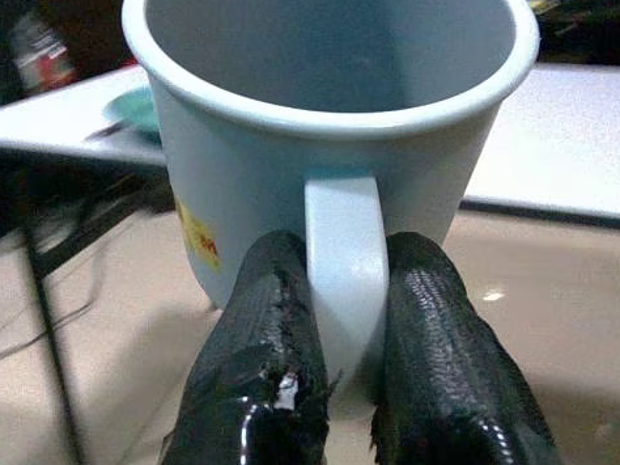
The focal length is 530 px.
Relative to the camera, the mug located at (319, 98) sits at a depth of 0.16 m.
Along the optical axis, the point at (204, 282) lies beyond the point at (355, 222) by 0.06 m.
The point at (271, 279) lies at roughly 0.07 m from the camera.
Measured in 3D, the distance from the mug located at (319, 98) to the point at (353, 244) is 0.09 m.
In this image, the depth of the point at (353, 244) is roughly 0.08 m.
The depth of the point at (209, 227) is 0.12 m.
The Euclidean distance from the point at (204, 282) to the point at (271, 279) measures 0.07 m.
